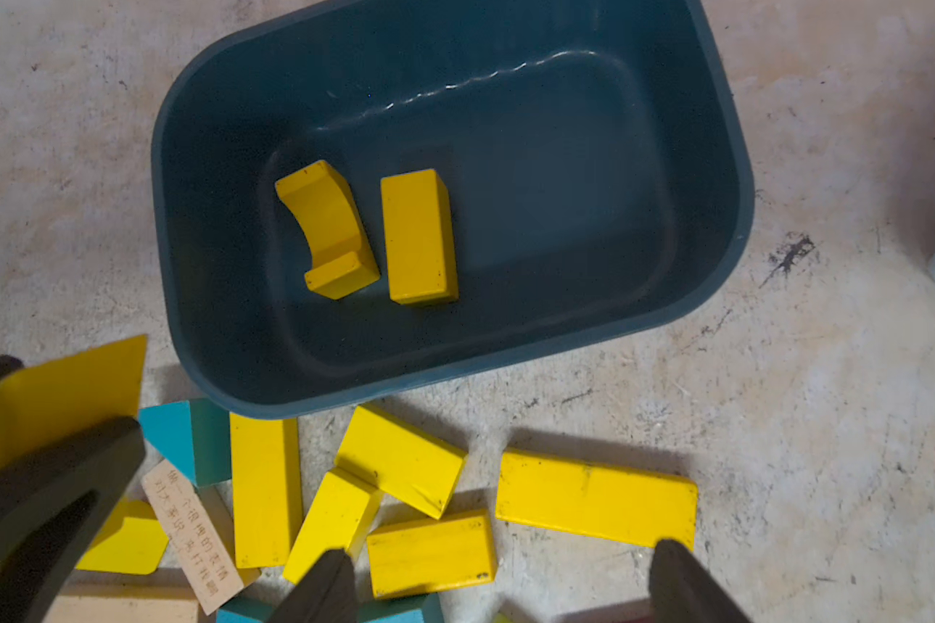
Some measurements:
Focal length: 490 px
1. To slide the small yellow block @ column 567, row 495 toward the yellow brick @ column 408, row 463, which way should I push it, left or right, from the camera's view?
left
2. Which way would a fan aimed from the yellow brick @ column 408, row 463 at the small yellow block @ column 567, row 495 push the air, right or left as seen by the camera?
right
